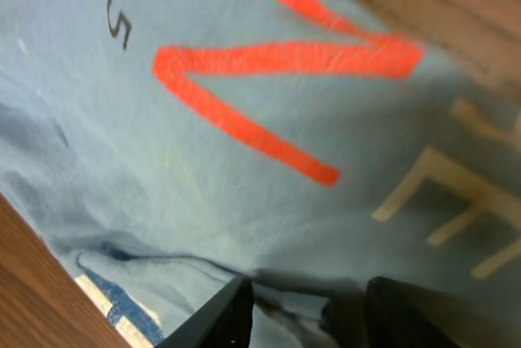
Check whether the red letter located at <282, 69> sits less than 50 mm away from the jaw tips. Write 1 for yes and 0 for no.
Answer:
0
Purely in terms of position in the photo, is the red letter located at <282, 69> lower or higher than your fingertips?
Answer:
higher
